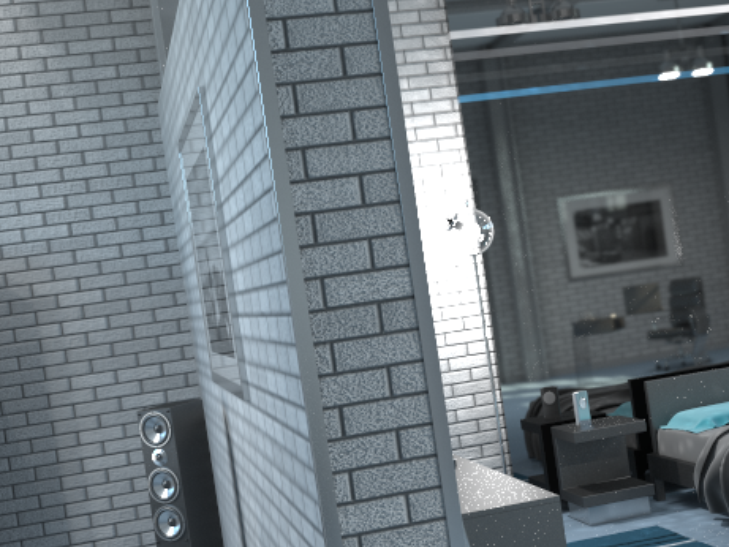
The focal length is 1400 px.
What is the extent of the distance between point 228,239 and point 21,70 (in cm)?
338

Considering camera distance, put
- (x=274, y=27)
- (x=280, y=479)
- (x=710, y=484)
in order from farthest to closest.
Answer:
1. (x=710, y=484)
2. (x=280, y=479)
3. (x=274, y=27)

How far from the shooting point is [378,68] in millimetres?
3151

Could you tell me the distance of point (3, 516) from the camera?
24.1 ft

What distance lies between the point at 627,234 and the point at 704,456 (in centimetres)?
151

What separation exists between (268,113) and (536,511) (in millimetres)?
1771

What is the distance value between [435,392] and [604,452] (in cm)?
464

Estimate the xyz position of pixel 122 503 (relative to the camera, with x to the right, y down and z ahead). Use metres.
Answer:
(-1.26, 1.20, 7.44)

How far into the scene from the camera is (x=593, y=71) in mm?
7810

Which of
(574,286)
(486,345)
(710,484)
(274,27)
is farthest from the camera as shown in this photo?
(574,286)

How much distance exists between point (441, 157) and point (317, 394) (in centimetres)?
482

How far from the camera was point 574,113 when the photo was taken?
7.78m

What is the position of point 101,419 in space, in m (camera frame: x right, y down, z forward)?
(-1.36, 0.76, 7.44)

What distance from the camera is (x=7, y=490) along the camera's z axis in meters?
7.34

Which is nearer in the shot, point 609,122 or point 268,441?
point 268,441

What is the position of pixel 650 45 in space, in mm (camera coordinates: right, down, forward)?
(1623, -1297, 7871)

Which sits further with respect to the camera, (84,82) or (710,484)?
(84,82)

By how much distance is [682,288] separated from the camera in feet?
25.8

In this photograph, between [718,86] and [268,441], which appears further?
[718,86]

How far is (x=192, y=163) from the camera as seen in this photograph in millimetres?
5356

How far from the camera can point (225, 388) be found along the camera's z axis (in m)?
5.29

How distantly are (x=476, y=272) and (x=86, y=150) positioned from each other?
2.13 m

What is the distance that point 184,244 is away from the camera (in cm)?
693
